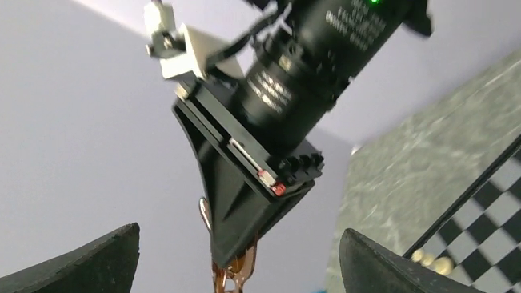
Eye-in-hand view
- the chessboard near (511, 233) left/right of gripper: right
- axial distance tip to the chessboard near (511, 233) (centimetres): 14.9
